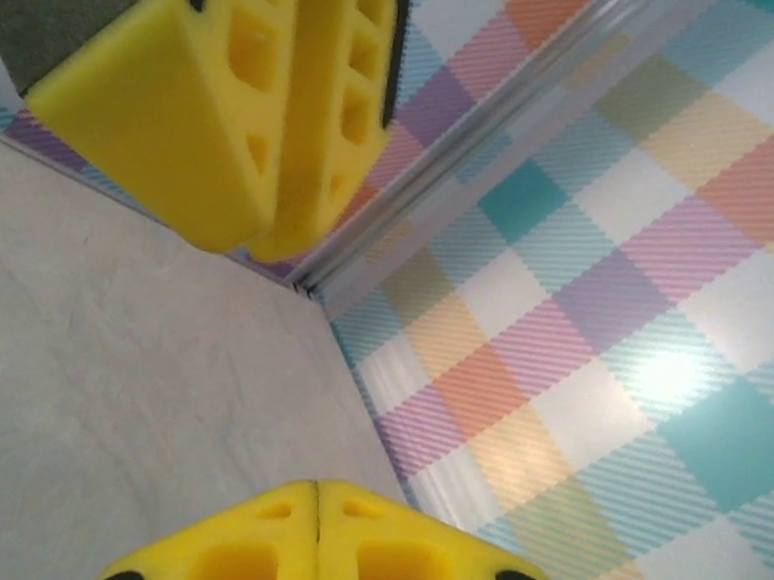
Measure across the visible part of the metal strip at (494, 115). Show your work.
True size ≈ 4.7 cm
Endpoints: (483, 102), (506, 128)
Size in pixels = √((506 - 483)² + (128 - 102)²) = 35 px
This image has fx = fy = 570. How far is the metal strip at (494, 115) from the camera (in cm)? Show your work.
Distance = focal length · true size / size in pixels = 570 · 4.7 / 35 = 76.5 cm
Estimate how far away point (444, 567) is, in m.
0.066
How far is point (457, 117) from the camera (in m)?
0.758
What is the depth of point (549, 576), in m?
0.546
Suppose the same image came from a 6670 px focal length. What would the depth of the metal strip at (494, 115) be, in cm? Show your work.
Distance = focal length · true size / size in pixels = 6670 · 4.7 / 35 = 895.7 cm
